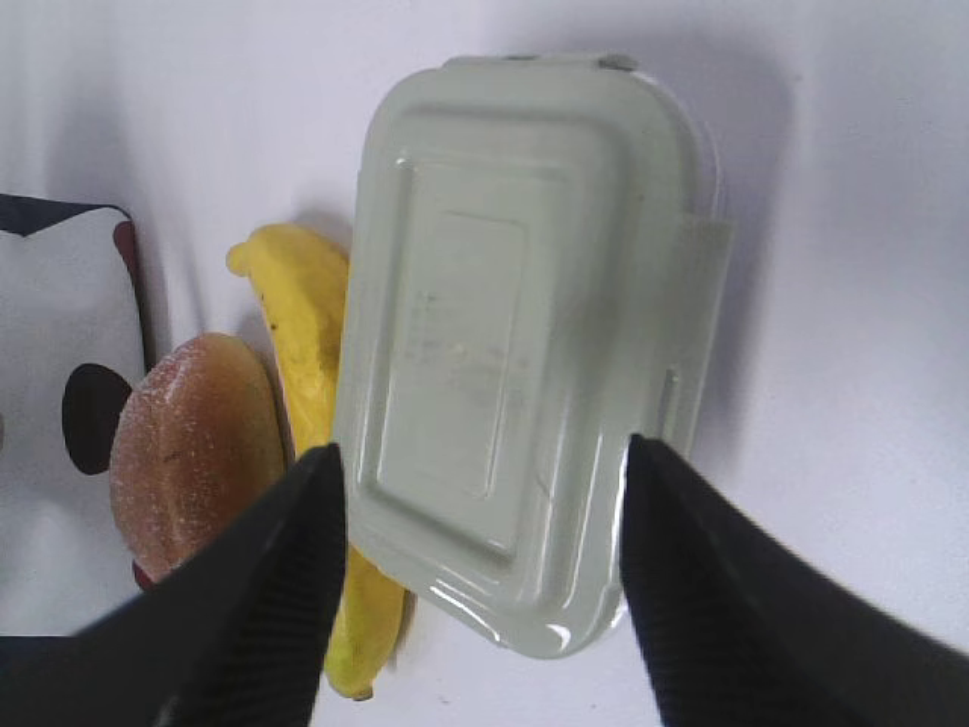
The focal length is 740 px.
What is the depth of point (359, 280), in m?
0.21
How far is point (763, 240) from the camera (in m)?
0.20
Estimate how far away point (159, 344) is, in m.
0.40
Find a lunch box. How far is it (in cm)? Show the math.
Location: (515, 335)
Edges: (503, 645), (560, 56)
Size in the image = √((560 − 503)² + (645 − 56)²) = 592 px
True size ≈ 14.4 cm
Depth = focal length × true size ÷ size in the image = 740 × 14.4 ÷ 592 = 18.0 cm
